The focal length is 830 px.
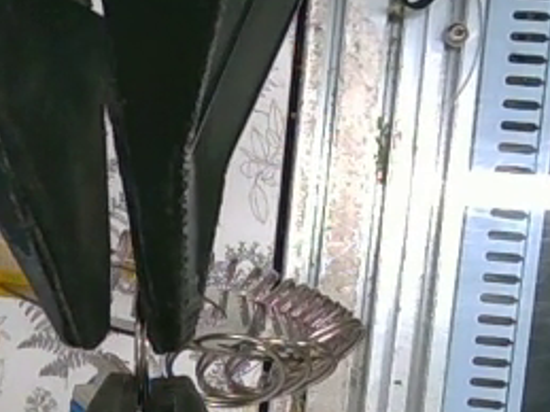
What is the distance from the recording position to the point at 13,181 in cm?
10.4

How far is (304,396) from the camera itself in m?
0.44

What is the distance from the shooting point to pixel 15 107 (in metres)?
0.10

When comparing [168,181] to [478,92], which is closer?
[168,181]

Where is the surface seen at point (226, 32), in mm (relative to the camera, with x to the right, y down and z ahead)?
(-8, -27, 132)

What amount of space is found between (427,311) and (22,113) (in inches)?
14.45

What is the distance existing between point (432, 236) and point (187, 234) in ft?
1.13

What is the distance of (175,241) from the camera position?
0.366 feet

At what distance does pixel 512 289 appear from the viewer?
0.45 meters

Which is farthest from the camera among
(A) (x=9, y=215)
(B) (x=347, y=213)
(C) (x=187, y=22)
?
(B) (x=347, y=213)

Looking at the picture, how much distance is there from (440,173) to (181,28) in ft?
1.22

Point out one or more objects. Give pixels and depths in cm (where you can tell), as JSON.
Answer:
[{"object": "slotted white rail", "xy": [500, 190], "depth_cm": 44.6}, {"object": "keyring", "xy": [264, 349]}]

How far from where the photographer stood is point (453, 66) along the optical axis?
44.8 cm

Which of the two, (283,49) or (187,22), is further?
(283,49)

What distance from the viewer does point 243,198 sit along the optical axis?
441mm

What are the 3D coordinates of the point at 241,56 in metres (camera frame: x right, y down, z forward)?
(-0.006, -0.023, 0.132)

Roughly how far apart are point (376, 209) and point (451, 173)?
42 millimetres

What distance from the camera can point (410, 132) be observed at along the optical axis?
0.45 meters
